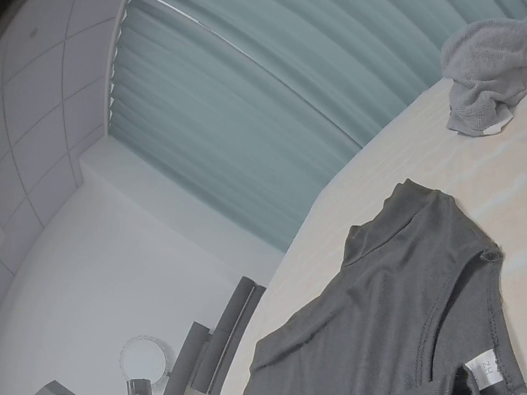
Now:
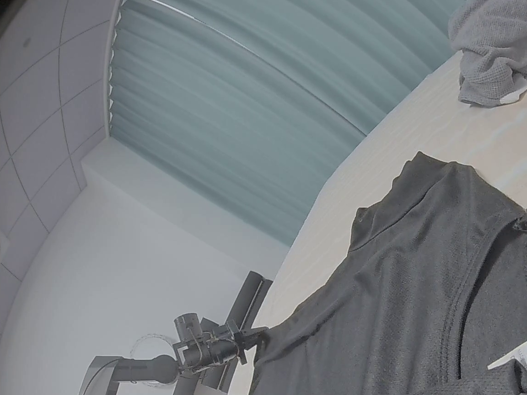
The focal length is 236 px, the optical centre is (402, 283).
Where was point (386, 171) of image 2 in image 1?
[379, 188]
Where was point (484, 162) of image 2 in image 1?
[463, 193]
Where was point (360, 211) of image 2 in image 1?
[353, 228]
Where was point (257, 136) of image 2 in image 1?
[255, 143]
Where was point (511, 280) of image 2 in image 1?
[475, 302]
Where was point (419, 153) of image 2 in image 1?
[408, 180]
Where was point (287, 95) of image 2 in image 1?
[285, 105]
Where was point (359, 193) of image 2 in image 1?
[352, 208]
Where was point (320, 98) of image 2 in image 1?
[318, 109]
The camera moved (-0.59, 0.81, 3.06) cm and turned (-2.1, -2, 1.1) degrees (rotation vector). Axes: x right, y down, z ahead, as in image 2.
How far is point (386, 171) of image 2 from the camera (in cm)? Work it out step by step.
In image 1: (379, 188)
Lens distortion: too large to triangulate
Depth ≈ 44.3 cm
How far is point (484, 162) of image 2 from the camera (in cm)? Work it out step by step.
In image 1: (463, 193)
Lens distortion: too large to triangulate
Depth ≈ 20.9 cm
